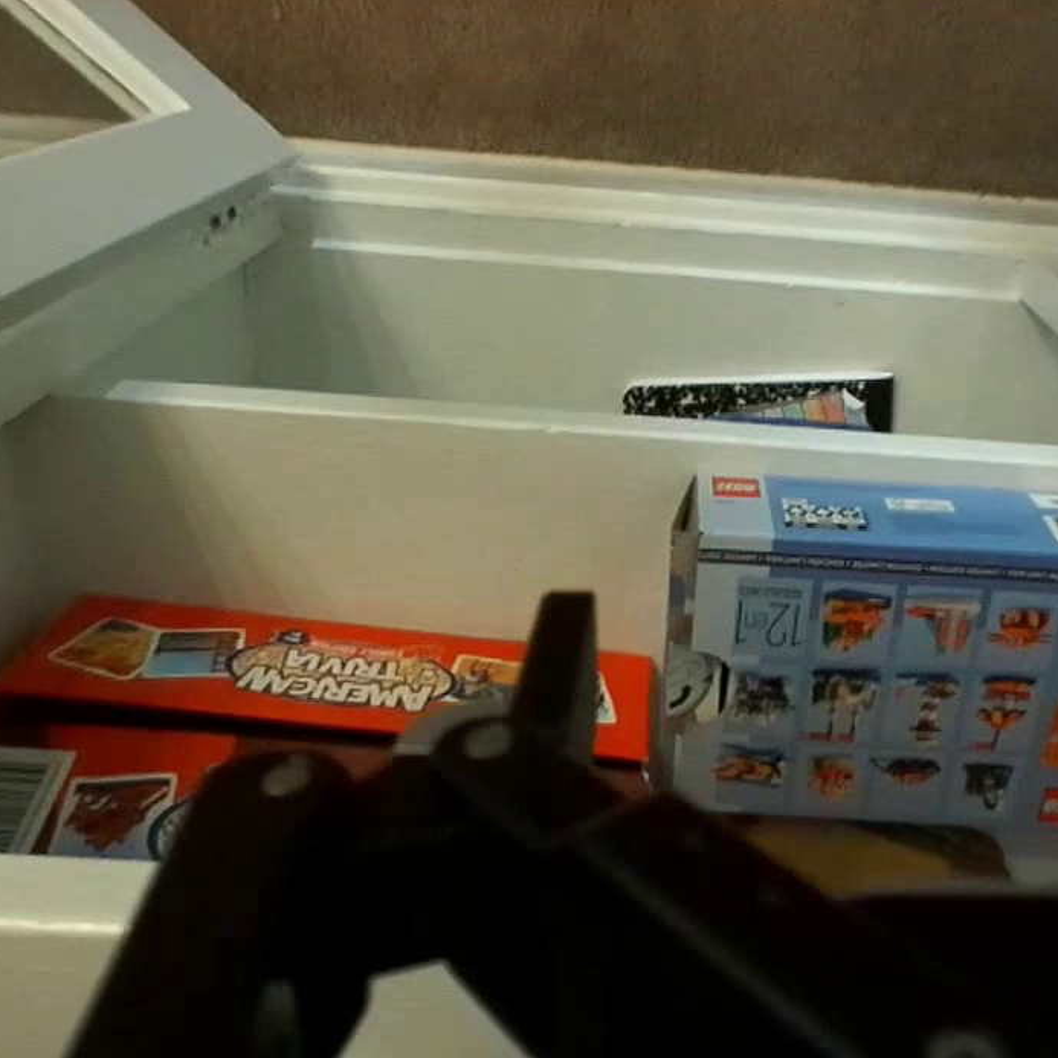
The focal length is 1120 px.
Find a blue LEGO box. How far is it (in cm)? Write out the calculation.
Position in the image: (913, 622)
Endpoints: (905, 821), (928, 487)
Size in the image = sqrt((928 - 905)^2 + (821 - 487)^2) = 335 px
True size: about 14.6 cm
Depth = focal length * true size / size in the image = 1120 * 14.6 / 335 = 48.8 cm
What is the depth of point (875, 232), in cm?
74.9
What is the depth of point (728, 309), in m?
0.74
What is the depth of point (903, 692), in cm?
45.9
